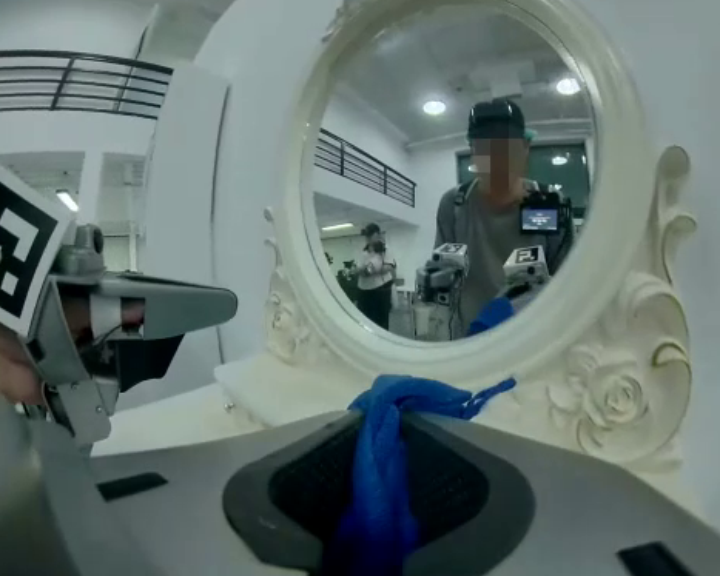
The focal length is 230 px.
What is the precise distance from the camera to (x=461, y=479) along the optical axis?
57 mm

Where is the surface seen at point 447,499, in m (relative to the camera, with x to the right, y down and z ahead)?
(0.029, 0.075, 0.060)

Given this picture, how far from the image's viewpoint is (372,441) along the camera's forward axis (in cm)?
9.1

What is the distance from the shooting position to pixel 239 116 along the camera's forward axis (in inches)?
29.44

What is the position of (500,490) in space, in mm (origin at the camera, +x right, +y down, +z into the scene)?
(34, 51, 40)

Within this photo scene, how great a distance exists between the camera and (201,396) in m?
0.285

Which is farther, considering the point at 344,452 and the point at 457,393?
the point at 457,393

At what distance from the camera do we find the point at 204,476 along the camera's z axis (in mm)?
47

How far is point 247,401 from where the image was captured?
28.7cm

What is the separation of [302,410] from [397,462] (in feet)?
0.730

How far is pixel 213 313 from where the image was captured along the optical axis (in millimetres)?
174

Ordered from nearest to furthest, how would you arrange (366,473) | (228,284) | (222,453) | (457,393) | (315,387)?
(222,453) < (366,473) < (457,393) < (315,387) < (228,284)

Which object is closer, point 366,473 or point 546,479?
point 546,479

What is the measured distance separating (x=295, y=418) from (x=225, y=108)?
3.829 ft

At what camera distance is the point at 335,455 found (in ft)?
0.253

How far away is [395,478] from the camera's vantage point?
8.4 centimetres

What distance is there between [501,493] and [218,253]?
41.75 inches

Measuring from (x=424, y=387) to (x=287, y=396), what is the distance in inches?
10.28

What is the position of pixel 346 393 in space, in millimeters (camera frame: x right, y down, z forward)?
(-22, 151, 315)

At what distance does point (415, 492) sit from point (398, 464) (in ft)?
0.047

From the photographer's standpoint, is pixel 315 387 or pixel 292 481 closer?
pixel 292 481

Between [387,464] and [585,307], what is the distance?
0.845ft

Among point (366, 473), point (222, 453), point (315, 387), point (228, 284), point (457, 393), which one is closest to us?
point (222, 453)
